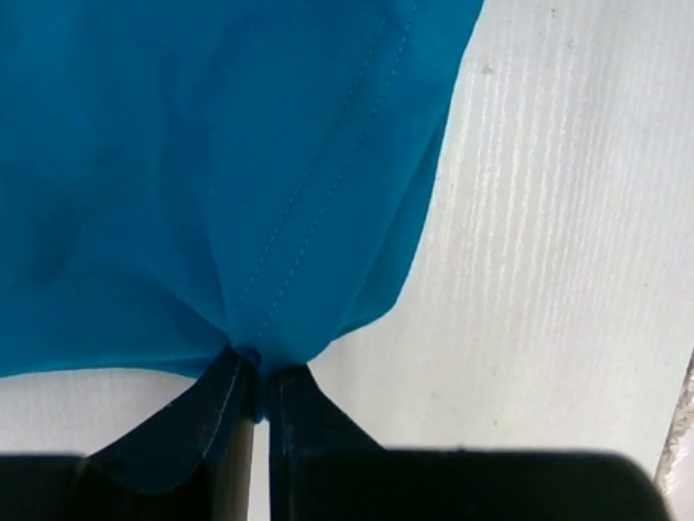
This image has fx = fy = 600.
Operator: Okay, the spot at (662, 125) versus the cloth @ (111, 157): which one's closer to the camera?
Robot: The cloth @ (111, 157), it seems.
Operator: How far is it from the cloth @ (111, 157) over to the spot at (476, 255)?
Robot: They're about 0.112 m apart.
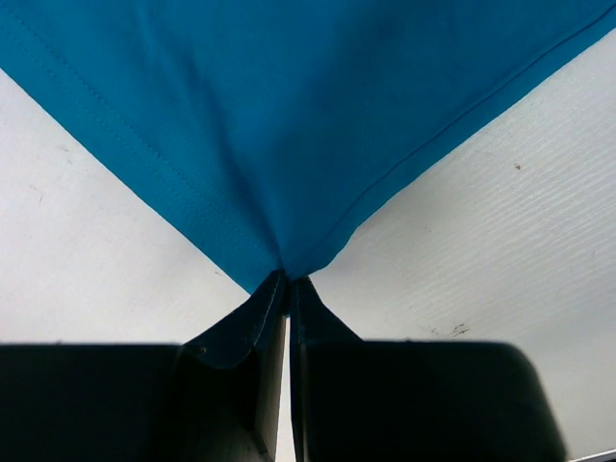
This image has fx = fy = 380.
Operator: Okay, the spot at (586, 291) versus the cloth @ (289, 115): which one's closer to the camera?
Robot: The cloth @ (289, 115), it seems.
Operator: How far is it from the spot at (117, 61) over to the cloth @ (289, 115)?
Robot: They're about 0.062 m apart.
